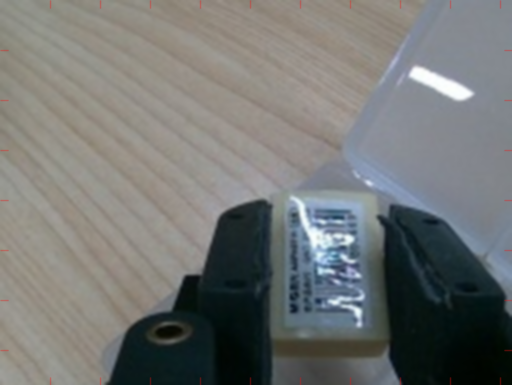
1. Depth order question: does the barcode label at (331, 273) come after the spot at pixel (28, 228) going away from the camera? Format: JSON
{"estimate": false}
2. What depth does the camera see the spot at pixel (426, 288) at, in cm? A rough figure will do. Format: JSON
{"estimate_cm": 8}
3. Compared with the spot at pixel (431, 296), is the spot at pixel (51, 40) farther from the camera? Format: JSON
{"estimate": true}
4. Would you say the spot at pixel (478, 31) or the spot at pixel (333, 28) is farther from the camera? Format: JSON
{"estimate": "spot at pixel (333, 28)"}
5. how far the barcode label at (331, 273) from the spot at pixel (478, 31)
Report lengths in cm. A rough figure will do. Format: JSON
{"estimate_cm": 6}
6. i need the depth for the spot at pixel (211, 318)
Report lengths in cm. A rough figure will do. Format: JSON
{"estimate_cm": 8}
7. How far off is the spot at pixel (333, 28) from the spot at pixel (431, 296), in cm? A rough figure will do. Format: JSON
{"estimate_cm": 14}
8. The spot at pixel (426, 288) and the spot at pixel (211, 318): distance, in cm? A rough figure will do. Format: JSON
{"estimate_cm": 3}
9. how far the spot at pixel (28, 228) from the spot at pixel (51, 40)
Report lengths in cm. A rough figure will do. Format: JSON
{"estimate_cm": 8}
